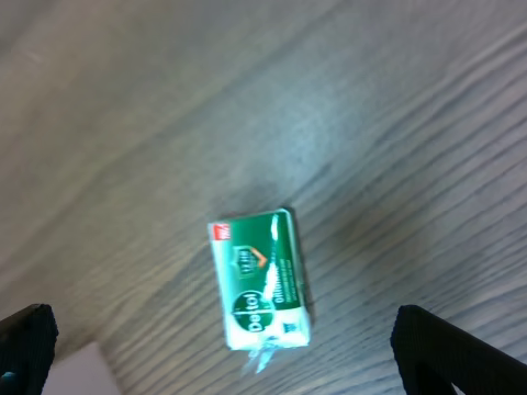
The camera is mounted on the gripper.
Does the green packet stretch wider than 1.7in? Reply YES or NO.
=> YES
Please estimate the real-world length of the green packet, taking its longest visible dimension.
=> 3.4in
